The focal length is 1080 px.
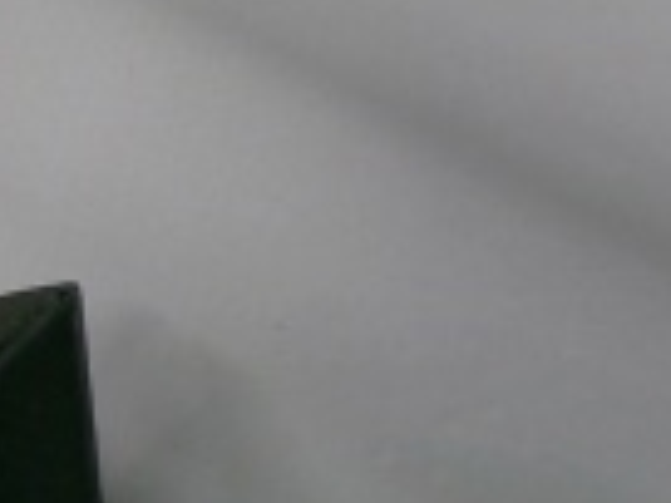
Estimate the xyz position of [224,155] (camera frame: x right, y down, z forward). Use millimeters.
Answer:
(-12, -11, 122)

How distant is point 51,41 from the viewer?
5.19 inches

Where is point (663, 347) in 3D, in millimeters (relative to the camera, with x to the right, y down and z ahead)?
(33, 10, 105)

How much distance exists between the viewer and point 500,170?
11.6 centimetres

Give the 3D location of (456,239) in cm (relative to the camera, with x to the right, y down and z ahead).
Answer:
(1.3, -0.1, 11.3)

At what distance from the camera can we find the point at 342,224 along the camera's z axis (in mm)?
116

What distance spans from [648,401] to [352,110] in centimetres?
4.6

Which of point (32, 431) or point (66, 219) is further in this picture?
point (66, 219)

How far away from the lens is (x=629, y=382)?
0.104 metres

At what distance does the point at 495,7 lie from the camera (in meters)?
0.125

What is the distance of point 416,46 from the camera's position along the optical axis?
12.4cm

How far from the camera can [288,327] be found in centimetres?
11.2

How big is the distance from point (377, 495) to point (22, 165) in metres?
0.055

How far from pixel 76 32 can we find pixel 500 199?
0.179 ft

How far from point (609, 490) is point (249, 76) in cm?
6.1

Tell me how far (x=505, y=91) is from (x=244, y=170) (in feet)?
0.099

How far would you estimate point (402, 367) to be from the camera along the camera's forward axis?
0.108 meters

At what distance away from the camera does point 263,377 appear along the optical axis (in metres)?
0.110
